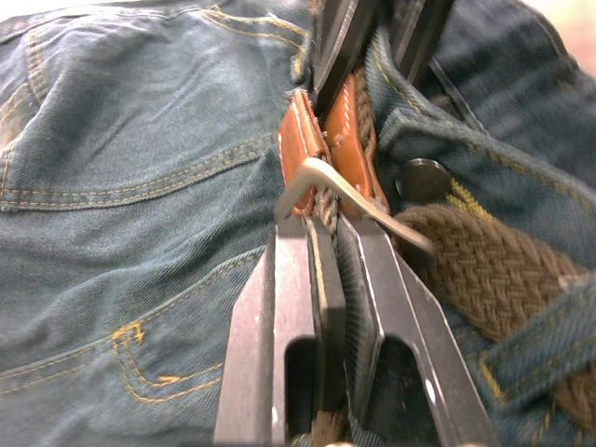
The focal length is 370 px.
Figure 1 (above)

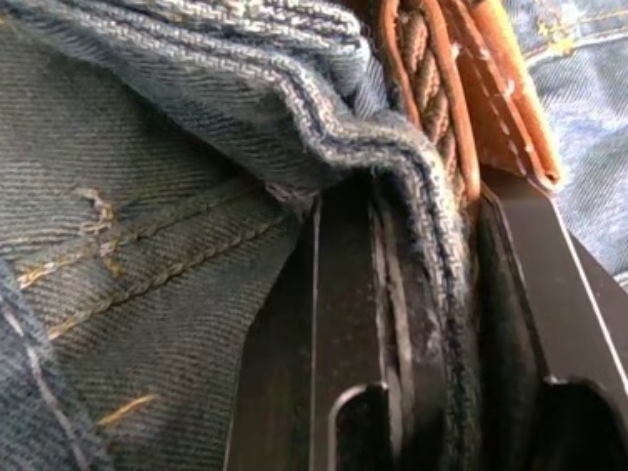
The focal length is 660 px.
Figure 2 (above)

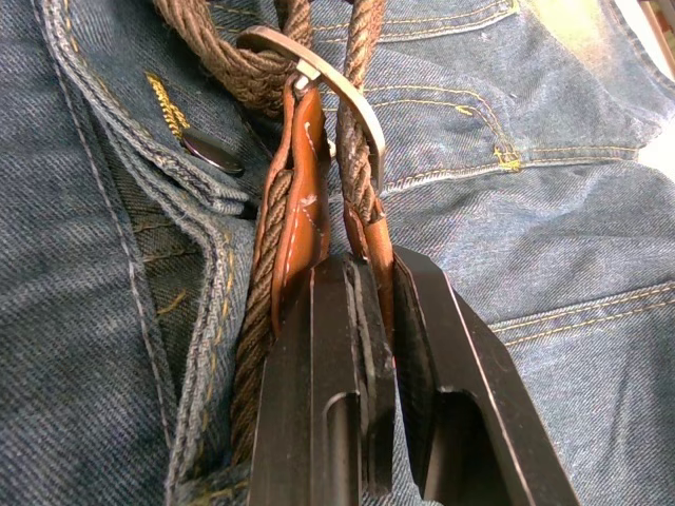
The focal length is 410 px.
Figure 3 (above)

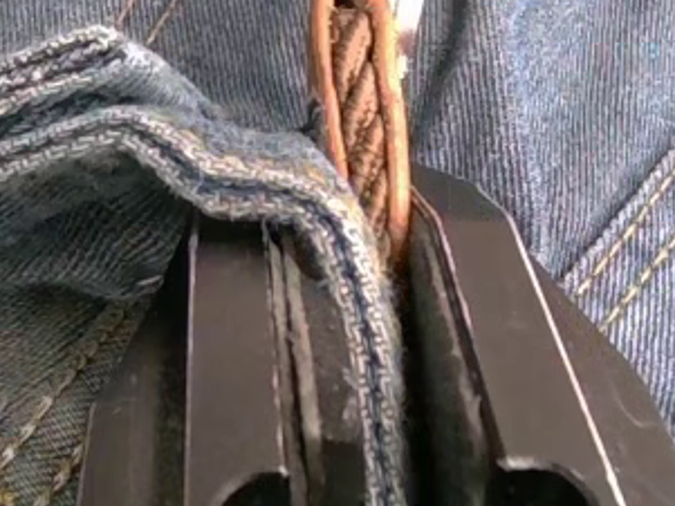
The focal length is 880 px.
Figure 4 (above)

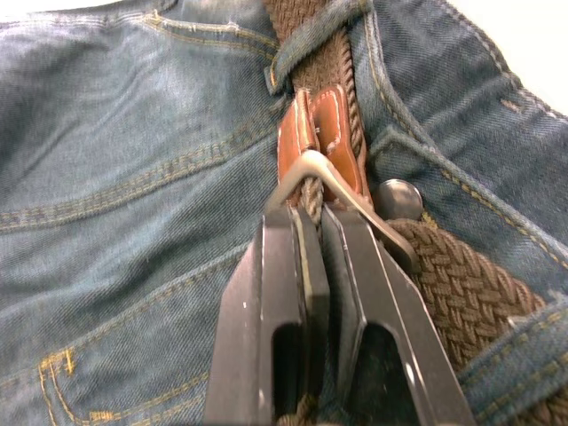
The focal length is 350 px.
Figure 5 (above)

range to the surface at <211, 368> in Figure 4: 0.06 meters.
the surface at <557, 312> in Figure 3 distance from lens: 0.13 meters.
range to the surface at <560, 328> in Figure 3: 0.13 meters.
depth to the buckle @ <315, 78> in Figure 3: 0.08 meters.
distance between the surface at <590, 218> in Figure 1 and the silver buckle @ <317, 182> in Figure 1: 0.07 meters.
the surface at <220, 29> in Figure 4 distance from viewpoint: 0.14 meters.
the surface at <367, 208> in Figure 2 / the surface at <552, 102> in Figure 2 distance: 0.11 meters.
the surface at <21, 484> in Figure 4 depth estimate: 0.10 meters.
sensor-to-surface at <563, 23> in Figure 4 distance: 0.13 meters.
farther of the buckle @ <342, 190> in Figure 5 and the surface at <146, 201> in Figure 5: The surface at <146, 201> in Figure 5.
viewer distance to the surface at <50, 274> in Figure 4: 0.09 meters.
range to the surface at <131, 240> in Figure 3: 0.09 meters.
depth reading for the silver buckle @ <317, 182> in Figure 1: 0.09 meters.
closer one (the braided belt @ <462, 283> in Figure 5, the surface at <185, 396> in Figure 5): The braided belt @ <462, 283> in Figure 5.
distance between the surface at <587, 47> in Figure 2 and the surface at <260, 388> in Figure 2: 0.17 meters.
